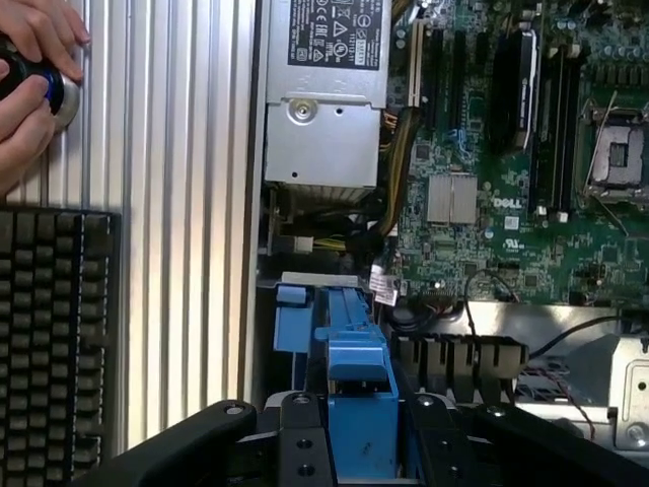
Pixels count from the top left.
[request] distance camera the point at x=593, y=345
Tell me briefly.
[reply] Estimated at 0.317 meters.
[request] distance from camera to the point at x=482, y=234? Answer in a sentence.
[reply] The depth is 0.372 meters.
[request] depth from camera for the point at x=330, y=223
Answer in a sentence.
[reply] It's about 0.326 meters away.
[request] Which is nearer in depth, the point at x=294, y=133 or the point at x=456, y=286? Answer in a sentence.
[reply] The point at x=294, y=133 is closer to the camera.
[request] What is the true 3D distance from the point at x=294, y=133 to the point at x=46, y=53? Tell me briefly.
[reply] Estimated: 0.295 meters.
